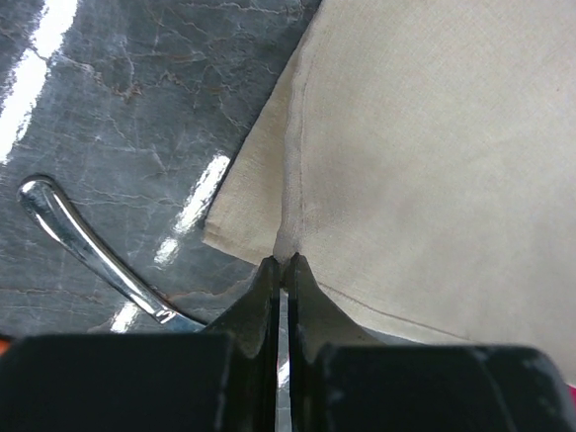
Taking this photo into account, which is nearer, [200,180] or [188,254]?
[200,180]

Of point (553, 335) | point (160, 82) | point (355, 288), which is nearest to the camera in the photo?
point (160, 82)

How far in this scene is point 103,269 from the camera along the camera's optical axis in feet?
0.716

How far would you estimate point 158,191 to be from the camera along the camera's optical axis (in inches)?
8.22

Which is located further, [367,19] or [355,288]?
[355,288]

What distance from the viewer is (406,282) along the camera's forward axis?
27.3 centimetres

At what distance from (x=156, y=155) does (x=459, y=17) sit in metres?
0.178

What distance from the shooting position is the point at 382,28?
20.0 cm

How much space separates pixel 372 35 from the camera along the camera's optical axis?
0.201 m

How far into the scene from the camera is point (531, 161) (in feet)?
0.848

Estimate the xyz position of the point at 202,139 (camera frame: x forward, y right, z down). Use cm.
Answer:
(20.3, -4.5, -4.0)

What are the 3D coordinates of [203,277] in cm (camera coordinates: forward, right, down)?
(24.7, -5.4, 3.9)

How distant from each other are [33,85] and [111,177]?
0.170 feet

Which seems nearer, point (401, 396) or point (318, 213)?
point (401, 396)

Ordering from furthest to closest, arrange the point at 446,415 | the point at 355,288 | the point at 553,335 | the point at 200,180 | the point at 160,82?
the point at 553,335 > the point at 355,288 > the point at 200,180 > the point at 160,82 > the point at 446,415

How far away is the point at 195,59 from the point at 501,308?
0.290m

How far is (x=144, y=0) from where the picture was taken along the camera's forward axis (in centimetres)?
16.4

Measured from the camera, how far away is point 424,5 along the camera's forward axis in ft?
0.658

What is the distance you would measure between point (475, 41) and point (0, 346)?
31.8cm

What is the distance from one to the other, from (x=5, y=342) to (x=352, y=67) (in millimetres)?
246

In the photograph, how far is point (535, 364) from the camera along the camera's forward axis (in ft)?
0.106

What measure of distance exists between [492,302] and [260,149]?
22.3 centimetres

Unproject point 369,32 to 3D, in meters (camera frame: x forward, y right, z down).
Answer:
(0.200, 0.042, -0.095)
